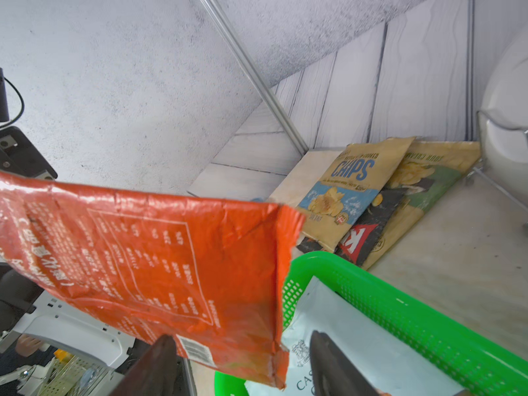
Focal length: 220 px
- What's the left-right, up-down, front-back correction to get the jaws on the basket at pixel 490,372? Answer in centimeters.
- 20.1 centimetres to the right, 10.2 centimetres down and 4.6 centimetres forward
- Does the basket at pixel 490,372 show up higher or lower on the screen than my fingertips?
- lower
